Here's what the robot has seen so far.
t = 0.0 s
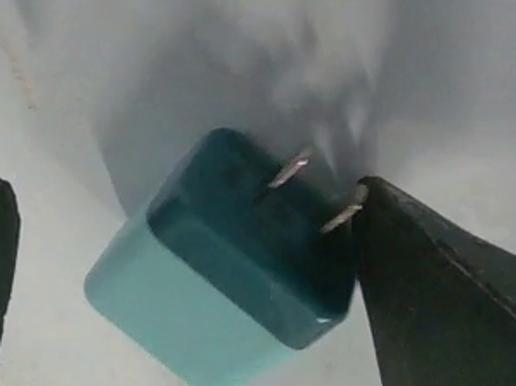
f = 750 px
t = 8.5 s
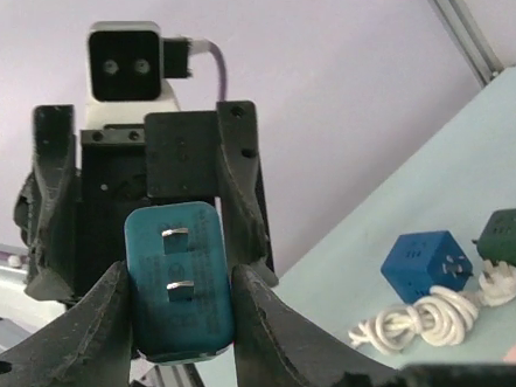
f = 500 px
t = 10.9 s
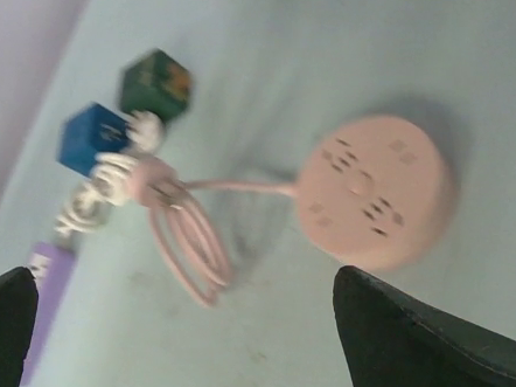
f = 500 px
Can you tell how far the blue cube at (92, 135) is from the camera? 54.7 centimetres.
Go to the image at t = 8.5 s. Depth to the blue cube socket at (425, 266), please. 50.5 centimetres.
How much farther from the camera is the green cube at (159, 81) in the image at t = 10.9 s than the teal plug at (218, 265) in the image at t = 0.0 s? 37.2 centimetres.
